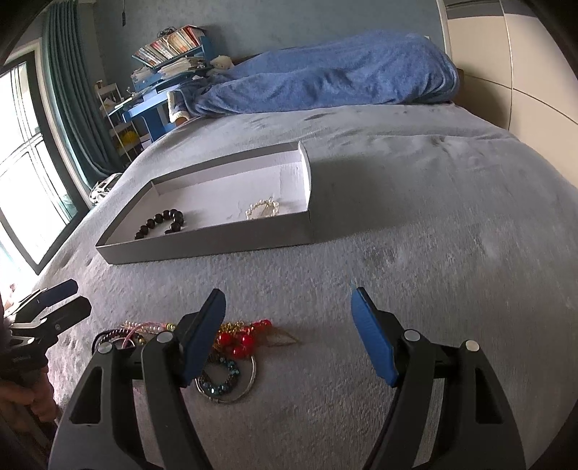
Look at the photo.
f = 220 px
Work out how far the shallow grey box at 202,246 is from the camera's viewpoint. Its depth is about 0.208 metres.
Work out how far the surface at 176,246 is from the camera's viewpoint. Its depth is about 0.208 metres.
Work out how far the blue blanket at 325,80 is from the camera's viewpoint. Its depth is about 0.754 metres.
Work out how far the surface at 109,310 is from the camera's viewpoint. Its depth is about 0.183 metres.
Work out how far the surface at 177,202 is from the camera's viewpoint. Its depth is about 0.329 metres.
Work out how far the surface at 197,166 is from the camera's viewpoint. Its depth is about 0.345 metres.
